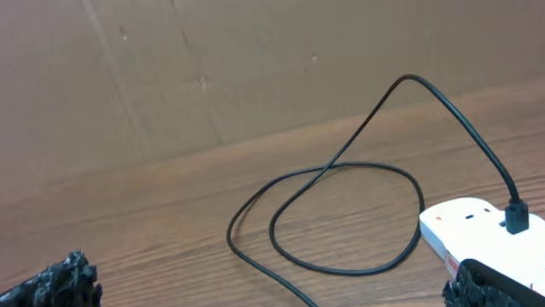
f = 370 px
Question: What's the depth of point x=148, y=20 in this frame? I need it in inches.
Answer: 22.7

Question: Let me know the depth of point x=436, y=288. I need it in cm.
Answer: 28.9

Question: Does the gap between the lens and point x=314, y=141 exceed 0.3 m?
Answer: yes

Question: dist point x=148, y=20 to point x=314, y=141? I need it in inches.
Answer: 12.9

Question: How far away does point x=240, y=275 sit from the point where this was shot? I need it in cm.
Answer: 36.2

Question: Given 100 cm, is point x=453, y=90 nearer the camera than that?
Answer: yes

